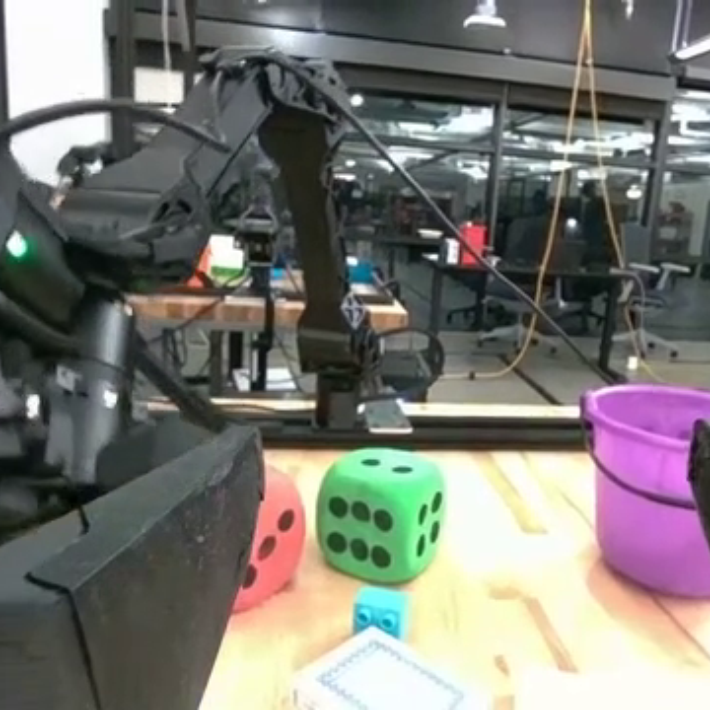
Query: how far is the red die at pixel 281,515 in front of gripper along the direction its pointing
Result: That'd be 28.1cm.
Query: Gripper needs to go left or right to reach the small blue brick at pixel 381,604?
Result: Left, as far as I can tell.
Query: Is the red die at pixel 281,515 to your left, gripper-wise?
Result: Yes.
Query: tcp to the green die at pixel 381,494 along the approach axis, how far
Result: That'd be 30.1cm.
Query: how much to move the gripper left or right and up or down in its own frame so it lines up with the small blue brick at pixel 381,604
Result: Move 4.0cm to the left and 23.2cm down.
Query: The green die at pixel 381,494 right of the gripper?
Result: No.
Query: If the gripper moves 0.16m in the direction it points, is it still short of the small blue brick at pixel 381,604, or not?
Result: Yes.
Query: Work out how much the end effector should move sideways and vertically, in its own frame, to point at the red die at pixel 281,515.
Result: You'd move 11.3cm to the left and 21.0cm down.
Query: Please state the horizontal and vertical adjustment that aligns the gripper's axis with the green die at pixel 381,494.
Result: It's 4.5cm to the left and 20.5cm down.
